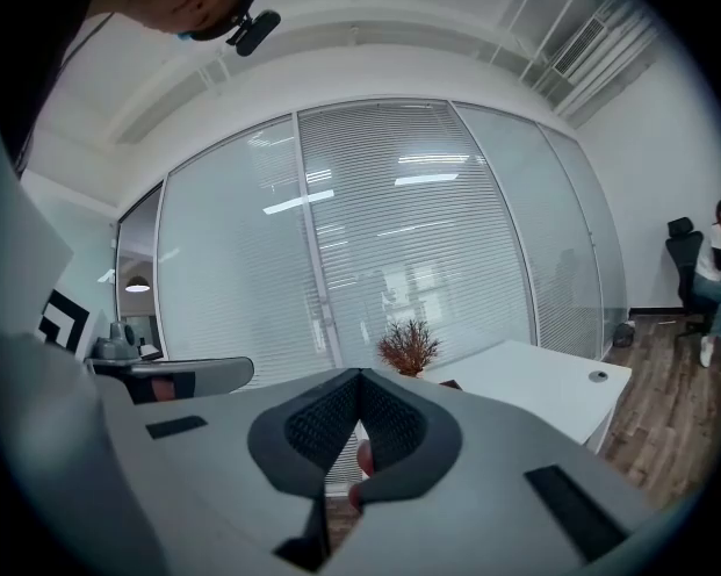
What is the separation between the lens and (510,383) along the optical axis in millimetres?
430

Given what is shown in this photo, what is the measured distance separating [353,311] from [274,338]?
386mm

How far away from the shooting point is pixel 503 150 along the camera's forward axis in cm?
78.2

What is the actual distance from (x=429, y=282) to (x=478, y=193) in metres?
0.60

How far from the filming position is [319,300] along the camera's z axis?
0.74m

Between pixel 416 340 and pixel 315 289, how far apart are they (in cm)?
46.5

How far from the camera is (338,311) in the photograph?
75.8 cm

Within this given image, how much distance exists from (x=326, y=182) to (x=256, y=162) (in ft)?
1.60

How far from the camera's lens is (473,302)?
0.75 meters

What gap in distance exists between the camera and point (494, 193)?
0.78 m

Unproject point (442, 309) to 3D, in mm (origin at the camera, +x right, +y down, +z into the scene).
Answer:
(375, 99, 752)

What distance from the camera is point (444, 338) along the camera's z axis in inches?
29.33

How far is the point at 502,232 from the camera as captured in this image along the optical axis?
767 millimetres

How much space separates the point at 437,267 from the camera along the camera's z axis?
29.99 inches

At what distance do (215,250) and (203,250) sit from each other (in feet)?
0.31

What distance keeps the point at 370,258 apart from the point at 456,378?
2.011 feet

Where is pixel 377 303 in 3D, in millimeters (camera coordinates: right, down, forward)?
(76, 68, 758)

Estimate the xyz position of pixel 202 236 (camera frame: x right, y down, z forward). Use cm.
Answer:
(-89.7, -28.8, 78.0)
